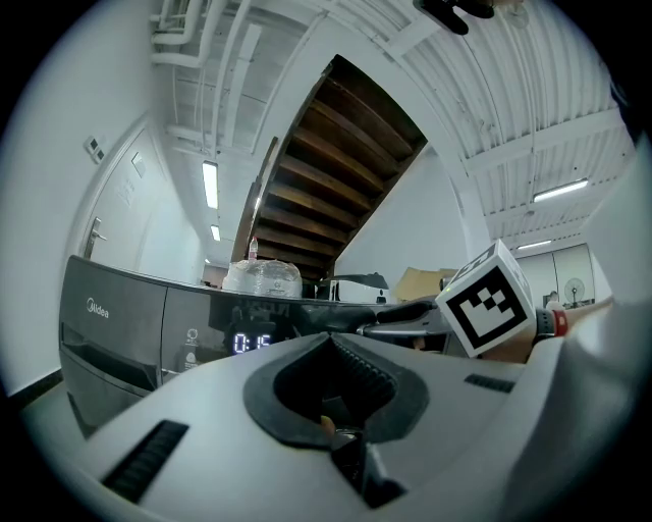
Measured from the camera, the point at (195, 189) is 214 cm away.
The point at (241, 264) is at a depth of 97 cm.
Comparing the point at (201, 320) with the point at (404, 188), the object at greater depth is the point at (404, 188).
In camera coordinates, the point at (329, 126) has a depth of 108 cm.
